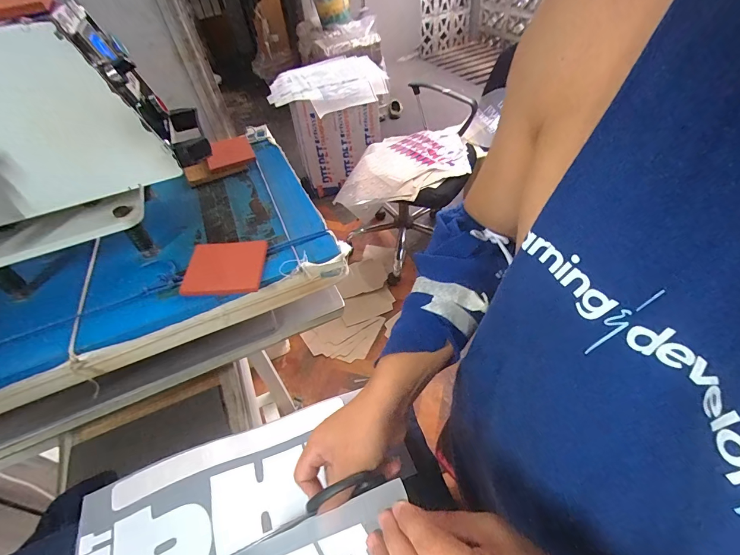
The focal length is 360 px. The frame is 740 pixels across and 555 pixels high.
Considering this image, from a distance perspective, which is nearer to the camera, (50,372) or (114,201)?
(50,372)

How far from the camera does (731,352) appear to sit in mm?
149

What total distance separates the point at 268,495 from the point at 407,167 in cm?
139.6

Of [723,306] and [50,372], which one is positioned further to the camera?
[50,372]

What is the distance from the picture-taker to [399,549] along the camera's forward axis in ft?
0.779

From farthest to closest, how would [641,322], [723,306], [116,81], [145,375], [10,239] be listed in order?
[145,375], [10,239], [116,81], [641,322], [723,306]

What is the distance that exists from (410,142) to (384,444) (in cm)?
159.4

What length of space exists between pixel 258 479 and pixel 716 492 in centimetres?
37.2

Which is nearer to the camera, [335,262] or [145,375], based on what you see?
[335,262]

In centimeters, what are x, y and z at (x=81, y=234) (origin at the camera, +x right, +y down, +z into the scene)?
(-32.8, -4.9, 40.6)

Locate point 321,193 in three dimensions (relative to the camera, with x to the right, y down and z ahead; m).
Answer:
(-0.340, -0.584, 2.481)

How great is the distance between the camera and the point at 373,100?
6.798ft

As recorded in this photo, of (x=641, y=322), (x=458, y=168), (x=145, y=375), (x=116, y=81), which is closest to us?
(x=641, y=322)

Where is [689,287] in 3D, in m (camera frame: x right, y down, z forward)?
(0.141, 0.005, 0.158)

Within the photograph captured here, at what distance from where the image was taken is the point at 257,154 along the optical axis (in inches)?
25.02

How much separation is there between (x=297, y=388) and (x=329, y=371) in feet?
0.475

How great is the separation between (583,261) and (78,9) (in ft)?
1.779

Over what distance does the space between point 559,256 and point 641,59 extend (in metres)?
0.102

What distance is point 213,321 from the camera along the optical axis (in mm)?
431

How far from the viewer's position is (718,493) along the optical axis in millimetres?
161

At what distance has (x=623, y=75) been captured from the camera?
17.7 centimetres

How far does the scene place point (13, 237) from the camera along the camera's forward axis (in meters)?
0.402

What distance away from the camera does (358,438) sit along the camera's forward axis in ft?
1.043
